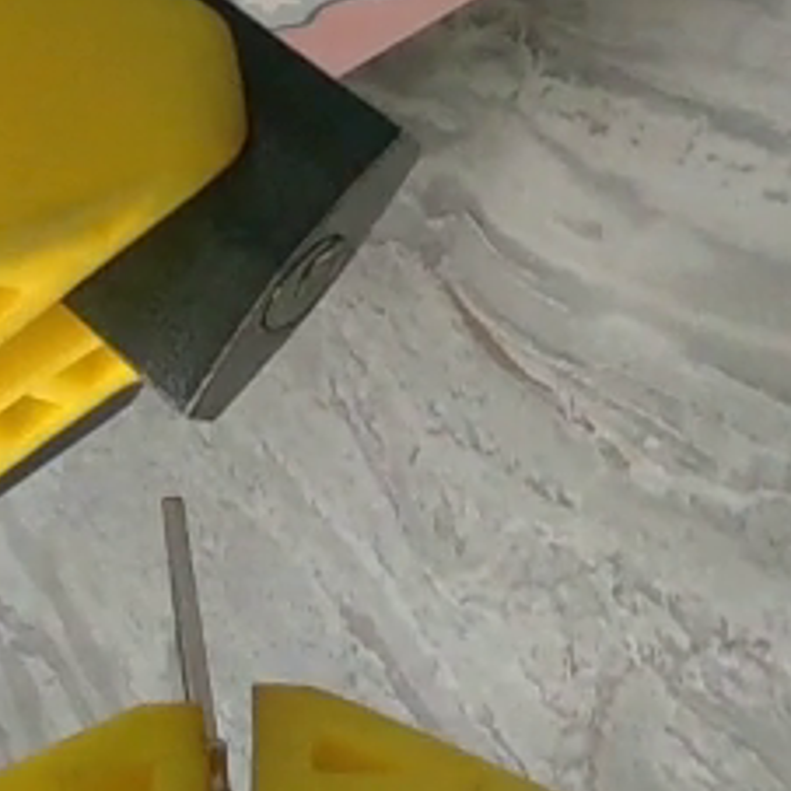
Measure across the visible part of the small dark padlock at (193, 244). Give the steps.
True size ≈ 3.0 cm
Opposite edges: (119, 349), (316, 72)
Size in the image = sqrt((316 - 119)^2 + (349 - 72)^2) = 340 px
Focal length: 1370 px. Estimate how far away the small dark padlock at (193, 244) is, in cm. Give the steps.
Distance from the camera = focal length * true size / size in the image = 1370 * 3.0 / 340 = 12.1 cm
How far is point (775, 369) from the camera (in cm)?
14.2
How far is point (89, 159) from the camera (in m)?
0.11
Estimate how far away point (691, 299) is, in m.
0.15
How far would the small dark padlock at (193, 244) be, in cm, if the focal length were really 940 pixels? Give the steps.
Distance from the camera = focal length * true size / size in the image = 940 * 3.0 / 340 = 8.3 cm
